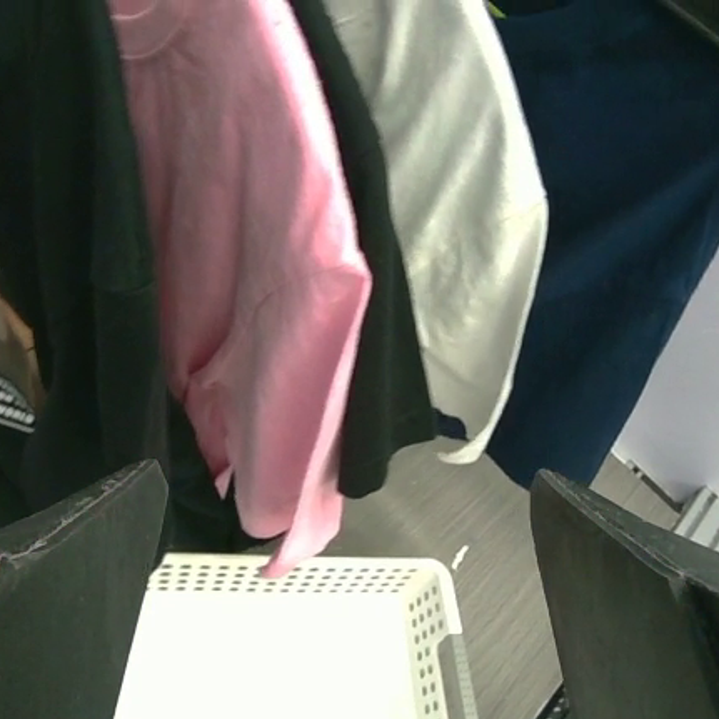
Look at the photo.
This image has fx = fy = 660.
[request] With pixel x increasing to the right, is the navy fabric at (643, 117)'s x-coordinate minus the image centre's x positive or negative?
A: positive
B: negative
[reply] A
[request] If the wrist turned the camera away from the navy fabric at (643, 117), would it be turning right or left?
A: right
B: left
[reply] B
